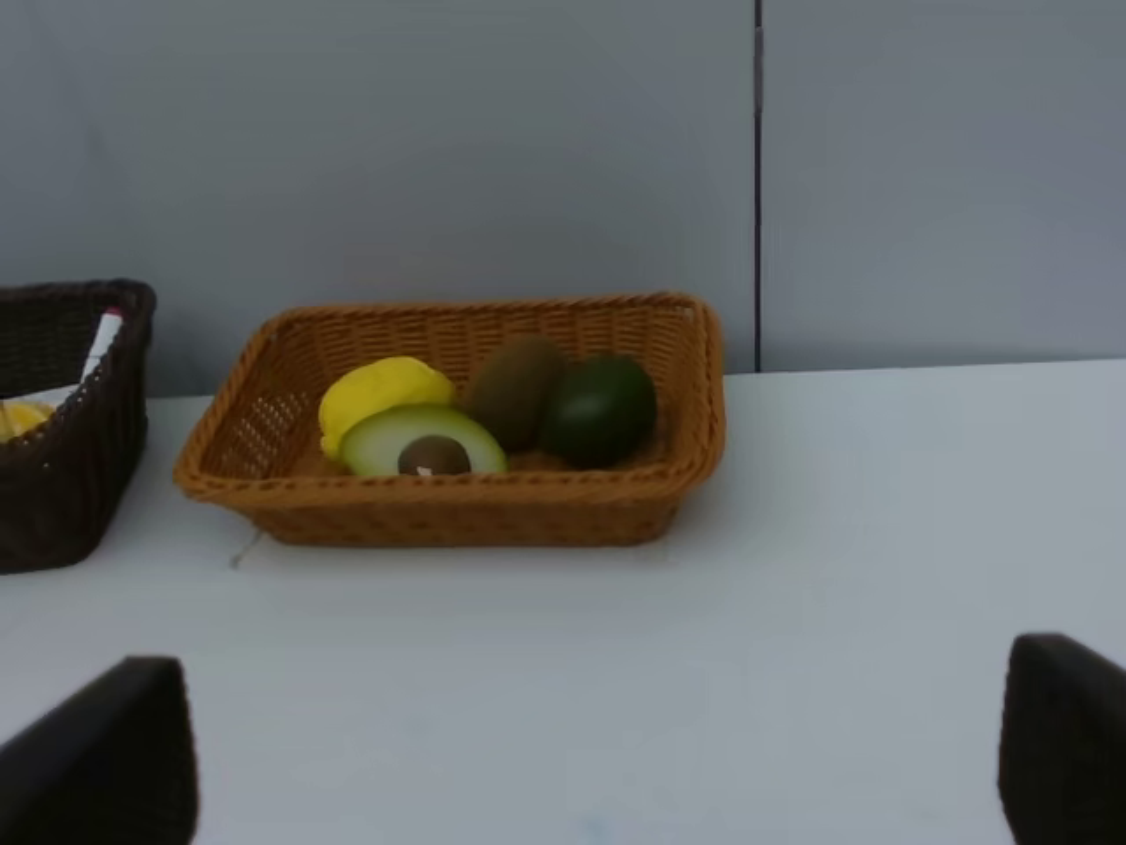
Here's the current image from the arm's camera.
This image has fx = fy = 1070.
the orange-tan basket @ [460, 500] len:
28.8 cm
direct distance the dark basket @ [62, 458]–the orange-tan basket @ [460, 500]:
22.1 cm
